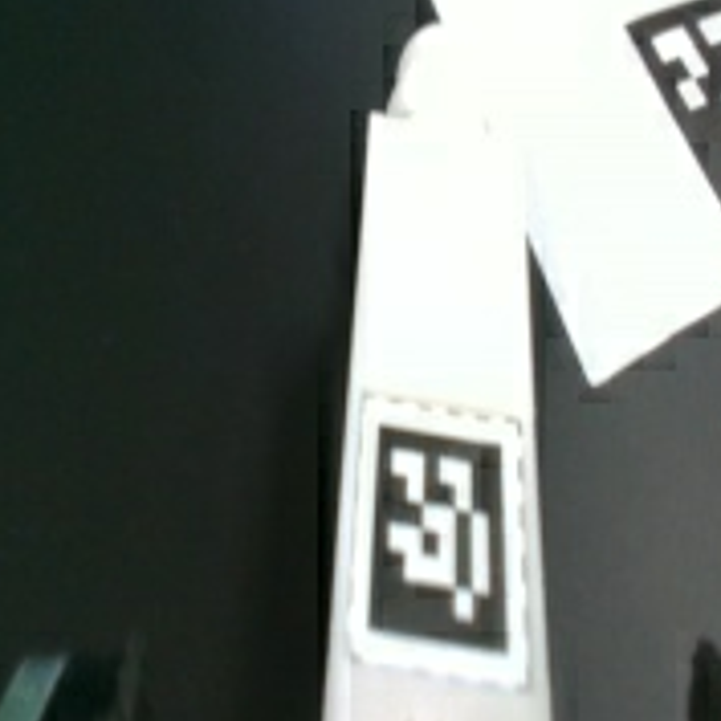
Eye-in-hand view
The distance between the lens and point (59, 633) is 0.12 metres.
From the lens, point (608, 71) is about 0.18 metres away.
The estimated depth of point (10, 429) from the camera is 0.14 metres.
